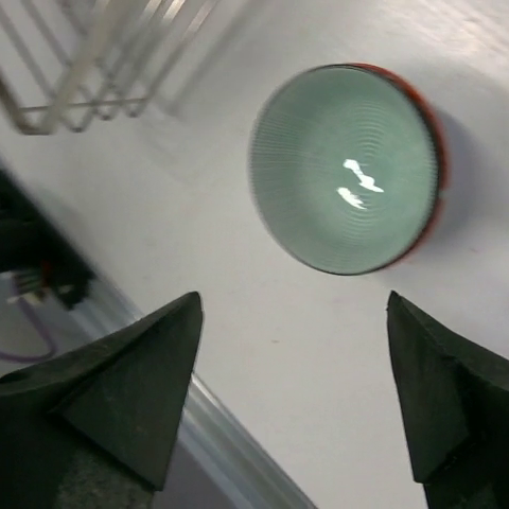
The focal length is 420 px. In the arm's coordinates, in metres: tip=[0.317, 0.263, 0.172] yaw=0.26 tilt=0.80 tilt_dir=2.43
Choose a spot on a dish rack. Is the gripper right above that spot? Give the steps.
Dish rack: pixel (83, 47)
Where the gripper would land: (388, 250)
Offset right in the picture: about -0.166 m
Offset up in the picture: about 0.111 m
Picture right, in the arm's axes = (cos(yaw), sin(yaw)) = (cos(0.26), sin(0.26)) = (0.966, 0.257)
Picture up, in the arm's axes = (-sin(yaw), cos(yaw)) = (-0.257, 0.966)
Move = offset right * picture right + offset up * picture up = -0.166 * (0.966, 0.257) + 0.111 * (-0.257, 0.966) = (-0.189, 0.065) m
Goal = tip + move = (0.317, 0.263) + (-0.189, 0.065) = (0.128, 0.328) m
Distance to move = sqrt((-0.189)^2 + 0.065^2) = 0.200 m
Lined up (within 0.02 m)? 0.200 >= 0.02, so no
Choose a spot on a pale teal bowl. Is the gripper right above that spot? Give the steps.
Pale teal bowl: pixel (347, 154)
Where the gripper would land: (388, 250)
Offset right in the picture: about -0.039 m
Offset up in the picture: about 0.051 m
Picture right, in the arm's axes = (cos(yaw), sin(yaw)) = (cos(0.26), sin(0.26)) = (0.966, 0.257)
Picture up, in the arm's axes = (-sin(yaw), cos(yaw)) = (-0.257, 0.966)
Move = offset right * picture right + offset up * picture up = -0.039 * (0.966, 0.257) + 0.051 * (-0.257, 0.966) = (-0.051, 0.039) m
Goal = tip + move = (0.317, 0.263) + (-0.051, 0.039) = (0.266, 0.302) m
Distance to move = sqrt((-0.051)^2 + 0.039^2) = 0.064 m
Lined up (within 0.02 m)? 0.064 >= 0.02, so no
